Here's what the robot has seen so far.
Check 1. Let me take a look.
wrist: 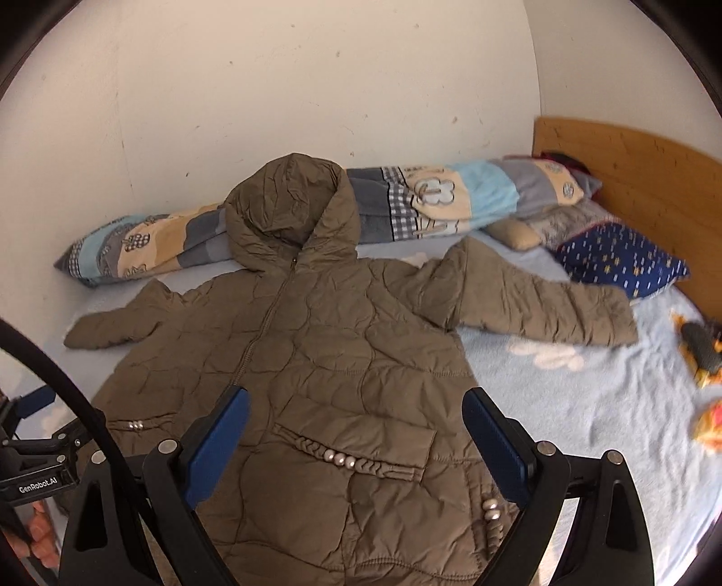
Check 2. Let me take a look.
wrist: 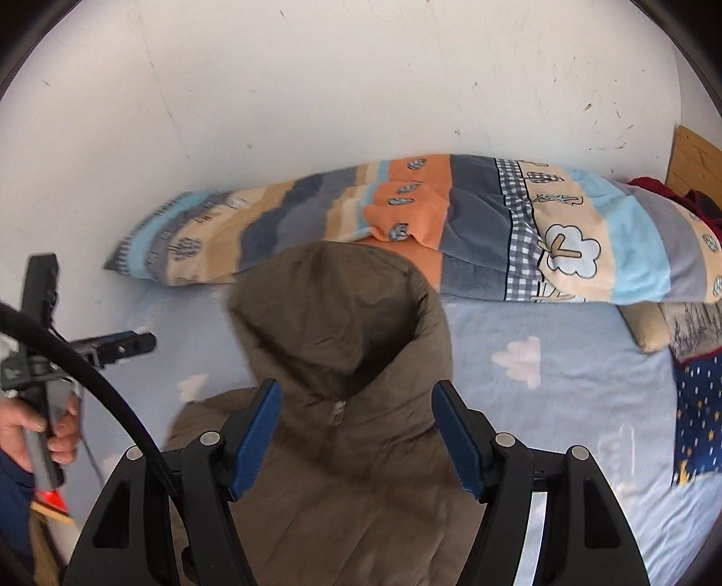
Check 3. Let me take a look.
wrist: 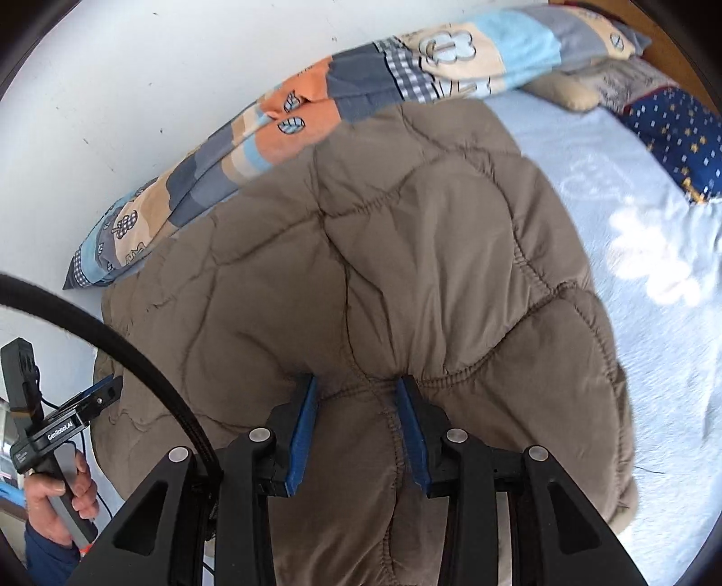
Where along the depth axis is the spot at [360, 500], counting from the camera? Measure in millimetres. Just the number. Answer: 94
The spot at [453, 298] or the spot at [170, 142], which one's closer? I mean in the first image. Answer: spot at [453, 298]
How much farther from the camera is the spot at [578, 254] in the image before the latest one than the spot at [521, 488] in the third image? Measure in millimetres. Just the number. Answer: 272
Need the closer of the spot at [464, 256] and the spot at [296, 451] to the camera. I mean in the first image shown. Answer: spot at [296, 451]
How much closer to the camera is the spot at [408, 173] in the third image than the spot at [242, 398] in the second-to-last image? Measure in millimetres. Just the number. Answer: 262
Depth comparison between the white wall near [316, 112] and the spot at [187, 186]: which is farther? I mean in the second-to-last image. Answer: spot at [187, 186]
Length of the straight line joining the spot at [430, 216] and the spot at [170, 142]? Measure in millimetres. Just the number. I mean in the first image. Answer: 1132
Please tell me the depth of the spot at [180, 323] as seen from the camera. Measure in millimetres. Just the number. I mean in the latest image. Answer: 162
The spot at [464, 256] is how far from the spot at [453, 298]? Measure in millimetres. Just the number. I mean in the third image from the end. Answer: 88
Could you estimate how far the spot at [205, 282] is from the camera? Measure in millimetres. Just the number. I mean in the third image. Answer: 166
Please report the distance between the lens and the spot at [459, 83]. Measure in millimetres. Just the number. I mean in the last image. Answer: 335
